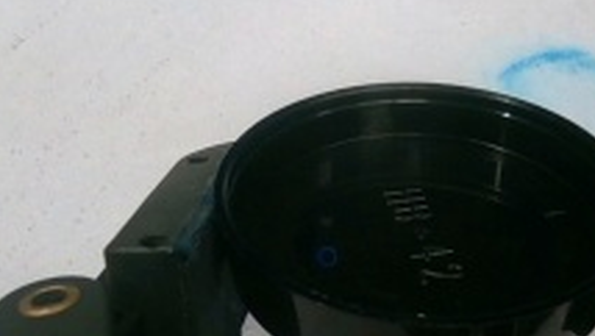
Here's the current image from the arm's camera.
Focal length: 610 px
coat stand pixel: Not in frame.
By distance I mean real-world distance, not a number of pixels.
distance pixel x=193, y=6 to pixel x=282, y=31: 3.2cm.
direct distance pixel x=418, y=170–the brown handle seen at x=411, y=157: Can't see any brown handle.
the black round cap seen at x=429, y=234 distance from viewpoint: 8.8cm.
